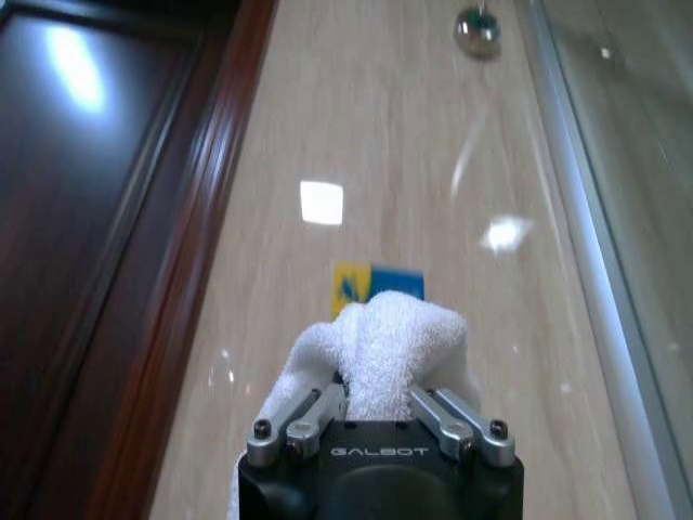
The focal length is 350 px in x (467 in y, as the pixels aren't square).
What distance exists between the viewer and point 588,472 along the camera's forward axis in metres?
0.318

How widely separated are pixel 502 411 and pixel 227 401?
26.1cm

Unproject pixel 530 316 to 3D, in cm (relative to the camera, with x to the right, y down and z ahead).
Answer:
(19.3, 4.0, 37.6)

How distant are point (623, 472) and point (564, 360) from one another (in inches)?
3.34

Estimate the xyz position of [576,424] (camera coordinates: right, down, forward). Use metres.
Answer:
(0.218, 0.113, 0.335)

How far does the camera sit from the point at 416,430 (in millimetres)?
151

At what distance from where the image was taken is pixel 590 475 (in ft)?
1.042

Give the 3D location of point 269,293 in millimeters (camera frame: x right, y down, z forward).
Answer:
(-83, 20, 365)

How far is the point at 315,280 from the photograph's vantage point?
1.236ft

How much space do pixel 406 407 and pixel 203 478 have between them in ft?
0.698

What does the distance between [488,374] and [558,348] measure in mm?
81

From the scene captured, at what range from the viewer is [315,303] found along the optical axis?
1.212ft

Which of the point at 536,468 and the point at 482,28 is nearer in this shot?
the point at 536,468

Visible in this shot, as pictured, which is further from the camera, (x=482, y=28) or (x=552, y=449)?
(x=482, y=28)

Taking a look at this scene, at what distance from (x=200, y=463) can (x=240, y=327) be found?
0.314 ft

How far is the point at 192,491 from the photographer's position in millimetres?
296

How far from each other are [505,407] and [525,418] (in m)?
0.020

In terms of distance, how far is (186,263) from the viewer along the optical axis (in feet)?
1.175

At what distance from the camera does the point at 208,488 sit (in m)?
0.298

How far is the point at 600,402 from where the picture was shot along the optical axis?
343 millimetres
